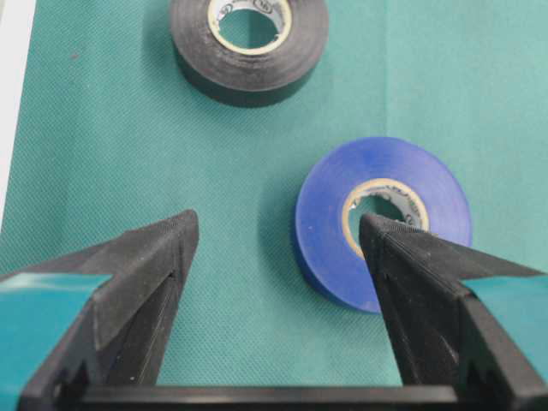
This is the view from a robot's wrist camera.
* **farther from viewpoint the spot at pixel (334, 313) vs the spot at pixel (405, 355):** the spot at pixel (334, 313)
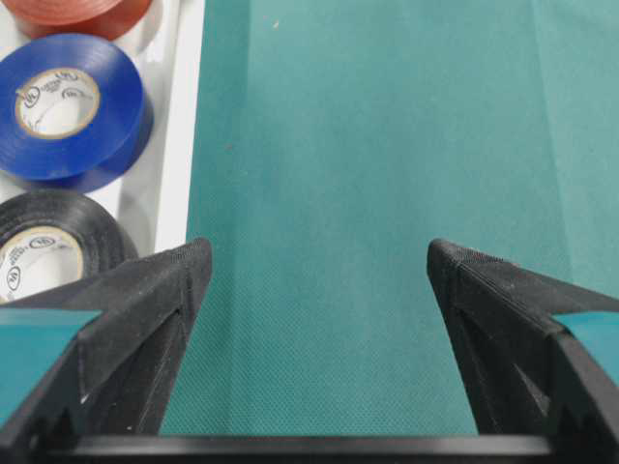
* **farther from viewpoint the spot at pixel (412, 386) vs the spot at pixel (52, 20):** the spot at pixel (52, 20)
